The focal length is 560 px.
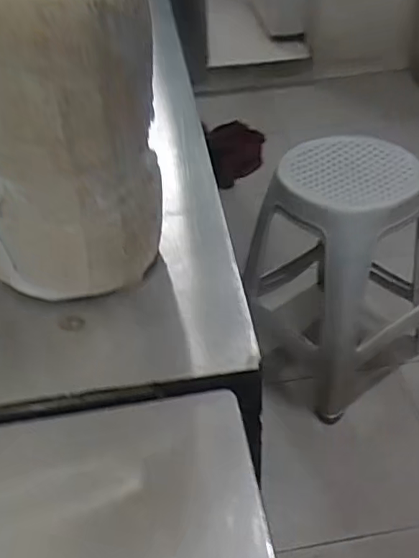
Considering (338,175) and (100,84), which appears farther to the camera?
(338,175)

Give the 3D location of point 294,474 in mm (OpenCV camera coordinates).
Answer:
(175, 404, 1097)

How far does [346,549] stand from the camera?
0.94 metres

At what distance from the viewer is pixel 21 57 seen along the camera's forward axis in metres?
0.23

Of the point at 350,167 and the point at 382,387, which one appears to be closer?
the point at 350,167

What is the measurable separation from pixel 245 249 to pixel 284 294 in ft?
1.11

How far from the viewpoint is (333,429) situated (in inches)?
45.09

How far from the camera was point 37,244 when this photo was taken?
0.29m

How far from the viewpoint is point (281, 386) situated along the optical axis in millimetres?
1217

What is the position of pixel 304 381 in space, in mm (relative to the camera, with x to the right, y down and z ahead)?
(214, 231, 1224)

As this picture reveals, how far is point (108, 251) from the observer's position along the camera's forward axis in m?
0.29

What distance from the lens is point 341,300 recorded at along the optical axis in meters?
1.30

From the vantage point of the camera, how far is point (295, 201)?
1010 mm

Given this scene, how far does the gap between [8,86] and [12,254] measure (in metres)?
0.09

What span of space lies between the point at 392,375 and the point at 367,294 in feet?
0.66

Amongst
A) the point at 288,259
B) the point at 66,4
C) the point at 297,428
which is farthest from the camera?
the point at 288,259

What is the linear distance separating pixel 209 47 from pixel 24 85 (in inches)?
79.91

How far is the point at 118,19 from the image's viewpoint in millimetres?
247

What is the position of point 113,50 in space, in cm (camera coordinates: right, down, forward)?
(-4.0, -9.4, 25.2)

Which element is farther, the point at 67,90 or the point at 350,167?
the point at 350,167

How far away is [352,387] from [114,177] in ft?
3.49

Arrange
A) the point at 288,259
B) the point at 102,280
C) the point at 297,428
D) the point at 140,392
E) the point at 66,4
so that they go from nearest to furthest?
the point at 66,4
the point at 140,392
the point at 102,280
the point at 297,428
the point at 288,259

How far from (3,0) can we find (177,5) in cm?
177.3
